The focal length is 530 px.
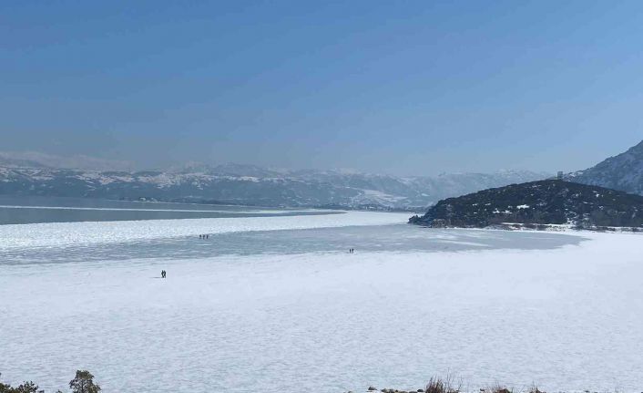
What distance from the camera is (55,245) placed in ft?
191

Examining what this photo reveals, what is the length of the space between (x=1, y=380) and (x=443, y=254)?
48.4 metres

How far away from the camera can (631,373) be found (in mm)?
16938

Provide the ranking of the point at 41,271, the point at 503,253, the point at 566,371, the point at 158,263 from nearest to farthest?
the point at 566,371
the point at 41,271
the point at 158,263
the point at 503,253

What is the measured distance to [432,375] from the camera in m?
16.7

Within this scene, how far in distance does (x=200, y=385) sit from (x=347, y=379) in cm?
434

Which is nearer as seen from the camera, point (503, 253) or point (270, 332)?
point (270, 332)

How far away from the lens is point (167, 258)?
48.9 m

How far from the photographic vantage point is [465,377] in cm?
1645

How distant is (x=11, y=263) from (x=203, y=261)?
597 inches

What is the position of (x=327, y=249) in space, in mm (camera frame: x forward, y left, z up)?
(61375, -682, -6083)

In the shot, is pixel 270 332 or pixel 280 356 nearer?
pixel 280 356

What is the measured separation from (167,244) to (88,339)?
44213 millimetres

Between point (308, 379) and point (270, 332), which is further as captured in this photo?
point (270, 332)

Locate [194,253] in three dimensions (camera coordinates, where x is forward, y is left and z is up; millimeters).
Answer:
(54438, 12978, -5768)

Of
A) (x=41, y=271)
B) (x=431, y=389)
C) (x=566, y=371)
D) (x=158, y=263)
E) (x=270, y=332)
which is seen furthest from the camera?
(x=158, y=263)

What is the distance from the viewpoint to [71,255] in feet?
162

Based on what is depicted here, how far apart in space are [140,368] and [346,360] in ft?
22.0

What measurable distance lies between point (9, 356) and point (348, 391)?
1150 centimetres

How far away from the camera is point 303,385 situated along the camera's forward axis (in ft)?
51.1

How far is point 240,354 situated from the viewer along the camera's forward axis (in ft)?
61.4

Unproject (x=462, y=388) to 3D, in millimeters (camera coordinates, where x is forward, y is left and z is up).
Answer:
(15297, -4039, -5516)

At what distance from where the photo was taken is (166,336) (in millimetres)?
20922
